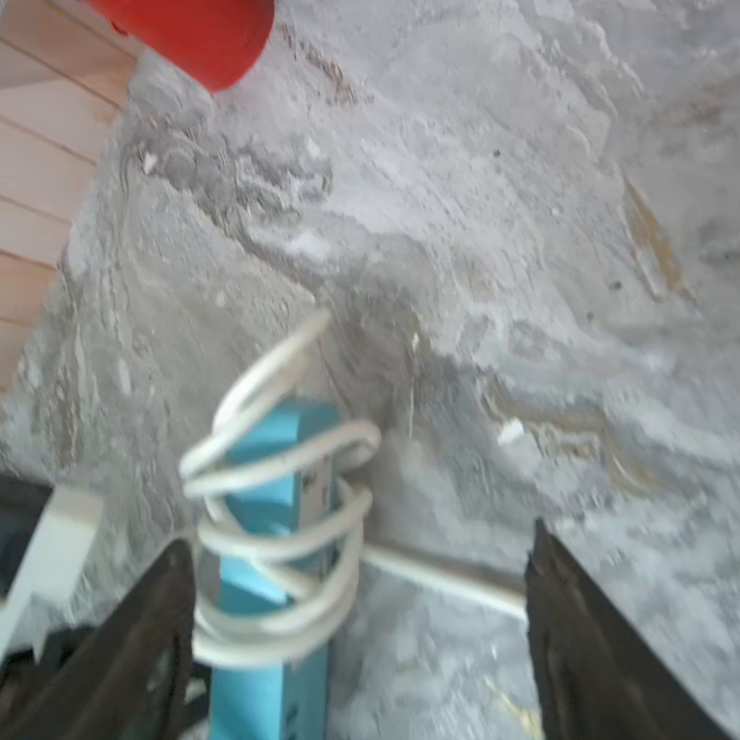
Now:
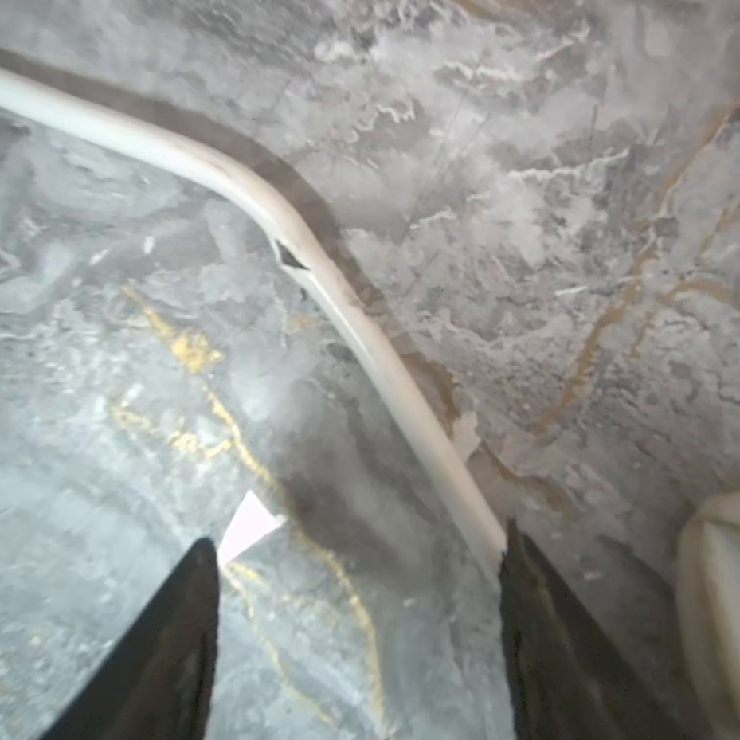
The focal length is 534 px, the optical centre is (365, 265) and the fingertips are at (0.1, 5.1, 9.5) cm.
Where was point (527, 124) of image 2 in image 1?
[690, 557]
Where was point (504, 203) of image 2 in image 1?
[694, 610]
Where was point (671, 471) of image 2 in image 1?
out of view
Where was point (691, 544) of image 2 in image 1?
out of view
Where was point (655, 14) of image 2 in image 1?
out of view
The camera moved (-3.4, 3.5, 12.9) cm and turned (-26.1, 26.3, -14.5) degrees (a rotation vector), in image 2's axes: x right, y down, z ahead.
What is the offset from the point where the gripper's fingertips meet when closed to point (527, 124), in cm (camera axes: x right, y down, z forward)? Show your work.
In image 1: (690, 557)
Lens distortion: small, but non-square pixels can throw off triangulation
Estimated depth ≈ 10.6 cm
Right of the camera ≈ 3.2 cm
Down from the camera ≈ -2.6 cm
Offset = (right, down, depth) - fingertips = (3.2, -2.6, 10.6) - (0.1, 5.1, 9.5) = (3.1, -7.7, 1.1) cm
Between the fingers? no
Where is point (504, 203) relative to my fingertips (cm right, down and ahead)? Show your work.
In image 1: (694, 610)
Lens distortion: small
Without the rotation = (694, 610) rotated by (26.1, -26.3, 14.5) degrees = (346, 333)
Parallax in x = 346 - 504 = -158 px
Pixels from centre = 346 - 365 = -19 px
Depth = (focal length * move right - pixels from centre * move ahead) / parallax = (534 * (-3.4) - (-19) * 12.9) / (-158) = (-1815.6 - (-245.1)) / (-158) = -1570.5 / (-158) = 9.9 cm
Right of the camera = (x - centre x) * depth / focal length = (504 - 365) * 9.9 / 534 = 2.6 cm
Down from the camera = (y - centre y) * depth / focal length = (203 - 265) * 9.9 / 534 = -1.1 cm
Offset = (right, down, depth) - fingertips = (2.6, -1.1, 9.9) - (0.1, 5.1, 9.5) = (2.5, -6.2, 0.4) cm
Between the fingers? no
